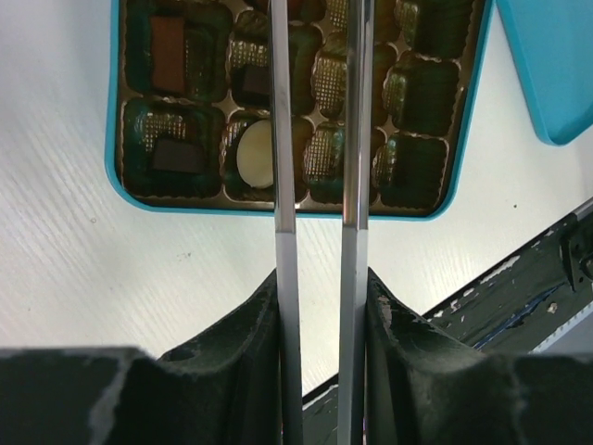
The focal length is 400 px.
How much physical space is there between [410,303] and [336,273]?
0.076m

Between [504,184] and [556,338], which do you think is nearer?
[504,184]

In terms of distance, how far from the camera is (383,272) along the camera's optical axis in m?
0.298

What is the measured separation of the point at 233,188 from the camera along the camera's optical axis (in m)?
0.195

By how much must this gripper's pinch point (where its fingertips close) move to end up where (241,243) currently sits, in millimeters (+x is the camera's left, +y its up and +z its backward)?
(44, 6, -105)

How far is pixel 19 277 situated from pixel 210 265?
0.096m

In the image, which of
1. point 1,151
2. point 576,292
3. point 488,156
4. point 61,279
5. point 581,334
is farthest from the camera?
point 581,334

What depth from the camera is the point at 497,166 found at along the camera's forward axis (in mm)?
312

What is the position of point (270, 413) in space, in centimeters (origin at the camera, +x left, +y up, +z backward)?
(0.5, -4.0, -8.4)

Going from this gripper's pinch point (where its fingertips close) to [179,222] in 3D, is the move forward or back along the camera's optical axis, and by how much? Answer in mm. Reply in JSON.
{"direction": "forward", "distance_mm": 89}

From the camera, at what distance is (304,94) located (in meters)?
0.198

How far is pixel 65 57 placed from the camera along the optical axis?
19.9cm

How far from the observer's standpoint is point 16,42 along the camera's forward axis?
0.192 m

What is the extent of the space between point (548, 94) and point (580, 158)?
81 mm

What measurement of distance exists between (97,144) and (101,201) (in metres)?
0.030

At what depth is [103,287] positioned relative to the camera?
232mm

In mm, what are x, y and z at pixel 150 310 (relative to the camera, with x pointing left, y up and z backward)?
(86, -52, -245)

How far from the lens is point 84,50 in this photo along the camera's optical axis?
20.1cm

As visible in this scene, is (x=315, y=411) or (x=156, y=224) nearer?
(x=156, y=224)

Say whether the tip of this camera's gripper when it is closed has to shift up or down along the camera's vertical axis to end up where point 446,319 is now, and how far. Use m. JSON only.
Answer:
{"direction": "down", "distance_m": 0.064}

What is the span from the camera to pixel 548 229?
1.168 feet

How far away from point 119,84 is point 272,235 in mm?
129

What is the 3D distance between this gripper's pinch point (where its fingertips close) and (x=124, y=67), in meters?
0.110

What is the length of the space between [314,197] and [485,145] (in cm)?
17.8

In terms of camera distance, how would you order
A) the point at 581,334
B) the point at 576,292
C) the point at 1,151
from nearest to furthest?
the point at 1,151 < the point at 576,292 < the point at 581,334

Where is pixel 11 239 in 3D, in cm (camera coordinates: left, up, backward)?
(14.2, -0.9, -21.1)

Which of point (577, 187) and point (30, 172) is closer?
point (30, 172)
